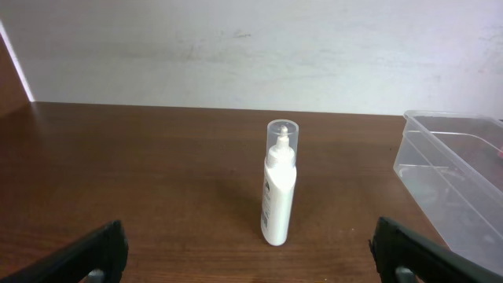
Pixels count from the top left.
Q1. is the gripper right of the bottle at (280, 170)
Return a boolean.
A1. false

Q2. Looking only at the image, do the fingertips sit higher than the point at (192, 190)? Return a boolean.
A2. false

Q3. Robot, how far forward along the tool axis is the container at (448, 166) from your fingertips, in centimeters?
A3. around 18 centimeters

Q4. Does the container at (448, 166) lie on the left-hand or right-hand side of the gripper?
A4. right

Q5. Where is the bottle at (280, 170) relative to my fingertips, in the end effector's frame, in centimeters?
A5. right by 3 centimeters, down by 6 centimeters, forward by 14 centimeters

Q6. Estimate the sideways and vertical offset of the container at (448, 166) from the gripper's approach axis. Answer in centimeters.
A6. right by 23 centimeters, down by 8 centimeters

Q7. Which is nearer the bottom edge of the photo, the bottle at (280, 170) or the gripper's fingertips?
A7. the gripper's fingertips

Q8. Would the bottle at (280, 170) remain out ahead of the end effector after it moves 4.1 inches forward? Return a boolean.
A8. true

